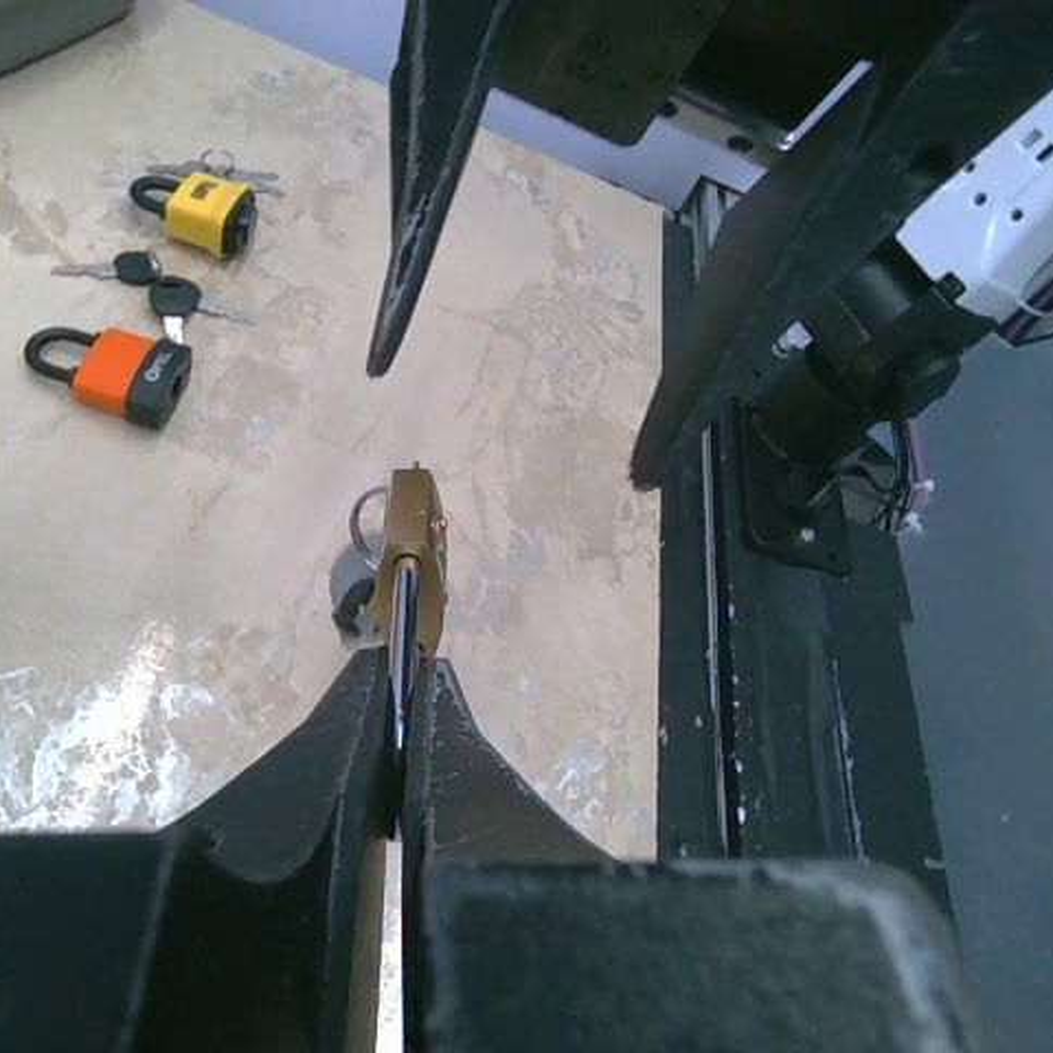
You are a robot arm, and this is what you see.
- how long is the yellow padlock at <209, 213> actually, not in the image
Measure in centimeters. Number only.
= 6.9
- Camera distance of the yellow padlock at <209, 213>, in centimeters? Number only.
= 46.0
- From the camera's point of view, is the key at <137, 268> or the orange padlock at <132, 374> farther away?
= key
